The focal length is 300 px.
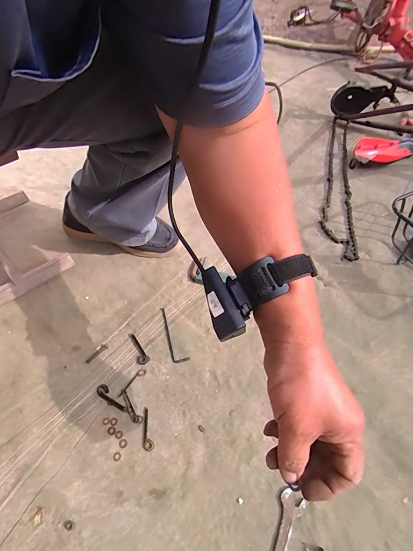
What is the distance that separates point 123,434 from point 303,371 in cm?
35.3

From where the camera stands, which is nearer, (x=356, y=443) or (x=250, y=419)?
(x=356, y=443)

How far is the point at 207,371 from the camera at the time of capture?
0.517m

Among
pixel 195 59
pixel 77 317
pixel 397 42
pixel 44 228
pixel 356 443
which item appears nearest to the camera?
pixel 195 59

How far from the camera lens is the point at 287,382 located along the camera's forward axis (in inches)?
9.56

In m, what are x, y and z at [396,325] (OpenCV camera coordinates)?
(0.345, 0.091, 0.540)

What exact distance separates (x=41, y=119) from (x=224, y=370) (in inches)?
17.26

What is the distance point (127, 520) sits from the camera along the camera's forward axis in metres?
0.409

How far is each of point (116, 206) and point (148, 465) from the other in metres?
0.411

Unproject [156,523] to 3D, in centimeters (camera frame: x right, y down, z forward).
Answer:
(-6.8, 33.7, 40.5)

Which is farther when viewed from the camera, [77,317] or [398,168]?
[398,168]

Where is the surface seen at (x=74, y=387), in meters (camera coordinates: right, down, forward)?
(-0.226, 0.191, 0.509)

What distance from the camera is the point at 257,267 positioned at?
0.864 ft

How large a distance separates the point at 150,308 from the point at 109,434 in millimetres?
222

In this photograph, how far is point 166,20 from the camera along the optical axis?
191mm

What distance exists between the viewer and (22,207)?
2.436 ft

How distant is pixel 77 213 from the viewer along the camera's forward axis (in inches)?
22.78

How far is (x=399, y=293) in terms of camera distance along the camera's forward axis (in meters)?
0.574

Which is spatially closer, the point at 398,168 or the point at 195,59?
the point at 195,59

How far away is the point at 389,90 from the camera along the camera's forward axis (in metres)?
0.874

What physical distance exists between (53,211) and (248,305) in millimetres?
654

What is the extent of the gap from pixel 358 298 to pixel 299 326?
394 millimetres

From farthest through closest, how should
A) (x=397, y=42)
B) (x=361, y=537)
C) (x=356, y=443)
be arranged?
1. (x=397, y=42)
2. (x=361, y=537)
3. (x=356, y=443)
